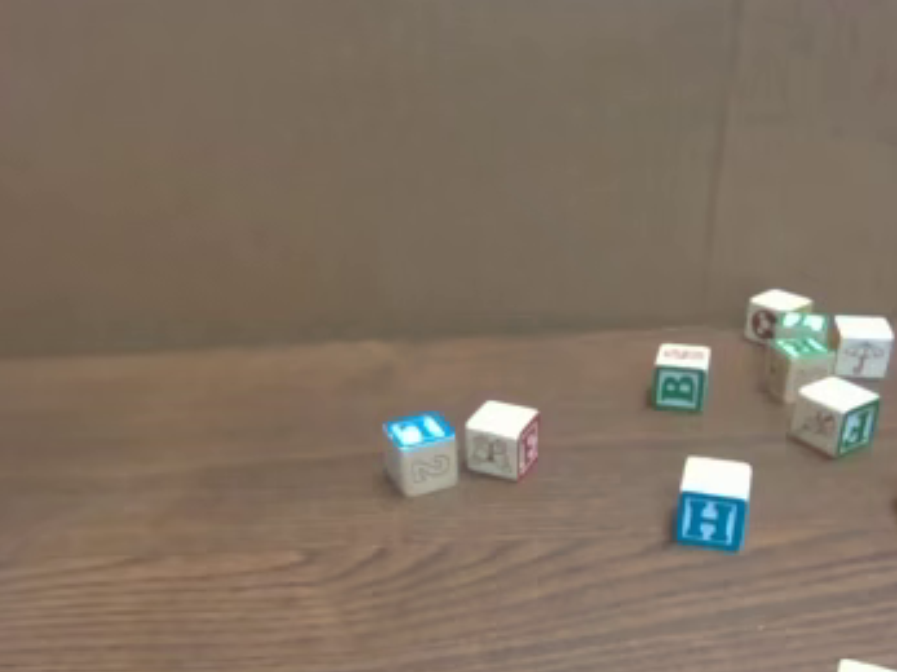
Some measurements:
The depth of the pale wooden alphabet cube at column 502, row 427 is 44.0 centimetres.
The pale wooden alphabet cube at column 502, row 427 has a width of 3.8 centimetres.
